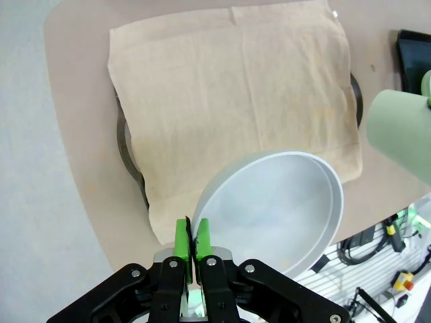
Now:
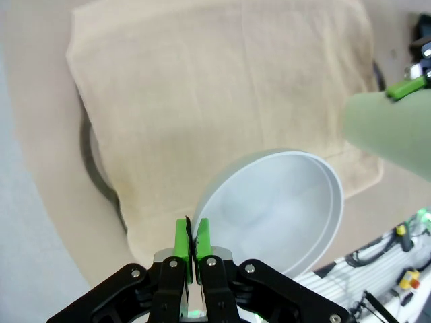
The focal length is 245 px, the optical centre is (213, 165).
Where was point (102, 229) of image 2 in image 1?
[125, 208]
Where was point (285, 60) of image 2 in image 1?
[276, 76]
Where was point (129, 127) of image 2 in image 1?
[155, 125]
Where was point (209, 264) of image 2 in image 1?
on the gripper
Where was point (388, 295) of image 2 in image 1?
[382, 297]
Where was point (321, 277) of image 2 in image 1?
[315, 273]
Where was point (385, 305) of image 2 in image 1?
[380, 304]
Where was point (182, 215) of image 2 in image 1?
[193, 196]
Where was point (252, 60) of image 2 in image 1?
[250, 76]
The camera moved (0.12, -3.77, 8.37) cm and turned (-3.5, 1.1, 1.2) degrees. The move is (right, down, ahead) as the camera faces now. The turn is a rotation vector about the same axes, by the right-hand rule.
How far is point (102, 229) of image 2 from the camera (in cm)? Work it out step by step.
In image 1: (125, 208)
Lens distortion: too large to triangulate
Depth ~ 31.3 cm
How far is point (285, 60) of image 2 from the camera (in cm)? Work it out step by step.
In image 1: (276, 76)
Lens distortion: too large to triangulate
Depth ~ 28.9 cm
